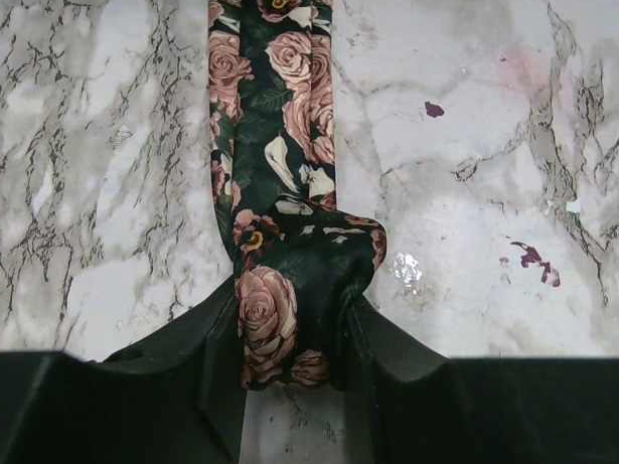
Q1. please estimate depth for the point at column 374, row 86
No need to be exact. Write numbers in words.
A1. seven inches

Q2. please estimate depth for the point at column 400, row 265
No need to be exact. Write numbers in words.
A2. six inches

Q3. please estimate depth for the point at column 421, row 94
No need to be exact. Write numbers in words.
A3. seven inches

